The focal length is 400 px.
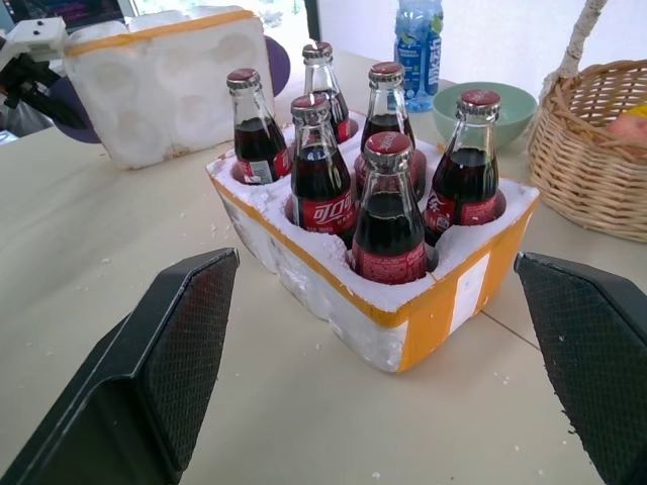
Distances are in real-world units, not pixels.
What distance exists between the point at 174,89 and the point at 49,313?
0.319 meters

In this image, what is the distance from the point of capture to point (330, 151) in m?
0.291

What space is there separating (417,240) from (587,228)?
0.246 m

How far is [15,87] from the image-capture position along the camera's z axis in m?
0.469

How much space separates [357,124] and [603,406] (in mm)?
376

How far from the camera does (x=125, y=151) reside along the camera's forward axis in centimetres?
56.5

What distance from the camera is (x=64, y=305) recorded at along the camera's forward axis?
411mm

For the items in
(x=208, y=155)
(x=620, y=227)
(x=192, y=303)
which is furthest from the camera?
(x=208, y=155)

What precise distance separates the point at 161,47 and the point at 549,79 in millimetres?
463

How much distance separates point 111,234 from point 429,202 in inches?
15.24

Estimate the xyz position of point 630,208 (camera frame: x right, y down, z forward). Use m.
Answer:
(0.282, -0.030, 0.358)

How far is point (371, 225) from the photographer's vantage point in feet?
0.814

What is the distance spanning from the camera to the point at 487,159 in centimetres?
27.0

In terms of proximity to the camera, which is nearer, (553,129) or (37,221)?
(553,129)

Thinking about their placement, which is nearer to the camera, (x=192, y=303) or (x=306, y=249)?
(x=192, y=303)

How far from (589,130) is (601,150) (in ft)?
0.069

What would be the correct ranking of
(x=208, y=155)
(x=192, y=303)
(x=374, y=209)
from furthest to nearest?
(x=208, y=155) > (x=374, y=209) > (x=192, y=303)

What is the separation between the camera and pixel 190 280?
0.076 metres

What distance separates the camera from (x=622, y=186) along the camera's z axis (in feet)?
1.151

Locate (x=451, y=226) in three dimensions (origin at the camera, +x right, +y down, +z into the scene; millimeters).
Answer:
(98, -11, 295)

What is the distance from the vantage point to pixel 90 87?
0.503 m

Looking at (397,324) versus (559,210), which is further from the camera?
(559,210)

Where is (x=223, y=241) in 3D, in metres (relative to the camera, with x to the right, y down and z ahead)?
(-0.107, 0.000, 0.452)
